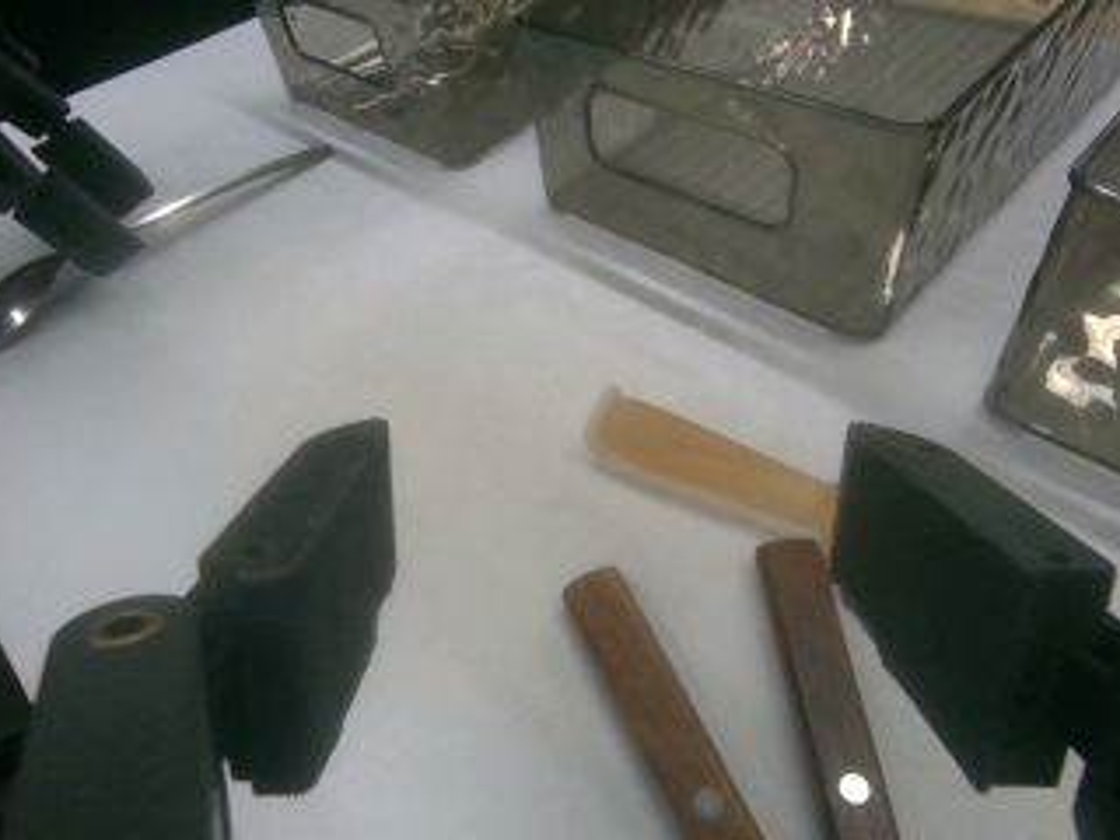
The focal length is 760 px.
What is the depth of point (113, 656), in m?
0.06
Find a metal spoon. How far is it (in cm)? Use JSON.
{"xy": [19, 299], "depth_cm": 30.7}
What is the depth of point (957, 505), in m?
0.08
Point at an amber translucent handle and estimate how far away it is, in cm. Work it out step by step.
Pixel: (645, 439)
Edges: (704, 495), (727, 440)
Size in pixels = √((727 - 704)² + (495 - 440)²) = 60 px
Physical size ≈ 1.7 cm
Depth = focal length · physical size / size in pixels = 760 · 1.7 / 60 = 21.5 cm
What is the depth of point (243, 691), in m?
0.07
